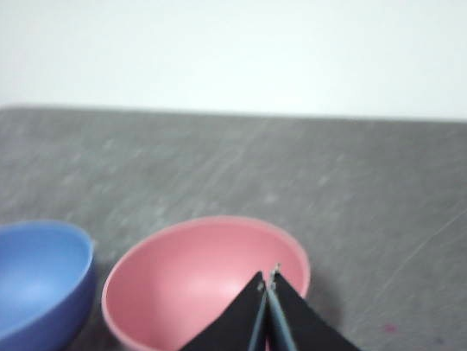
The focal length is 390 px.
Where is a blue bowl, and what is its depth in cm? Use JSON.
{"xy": [41, 280], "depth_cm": 37.0}
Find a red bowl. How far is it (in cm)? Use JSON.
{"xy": [171, 285], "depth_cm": 34.7}
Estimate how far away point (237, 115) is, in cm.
83.4
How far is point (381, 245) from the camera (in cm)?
43.0
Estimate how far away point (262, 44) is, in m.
0.763
